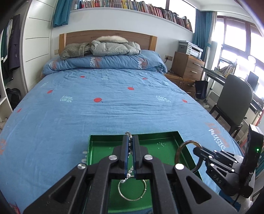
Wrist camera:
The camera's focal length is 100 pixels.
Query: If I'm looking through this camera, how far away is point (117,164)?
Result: The depth is 7.1 cm.
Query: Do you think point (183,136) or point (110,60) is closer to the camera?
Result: Point (183,136) is closer to the camera.
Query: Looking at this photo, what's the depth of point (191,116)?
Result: 49.6 cm from the camera.
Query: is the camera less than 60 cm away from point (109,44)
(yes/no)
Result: no
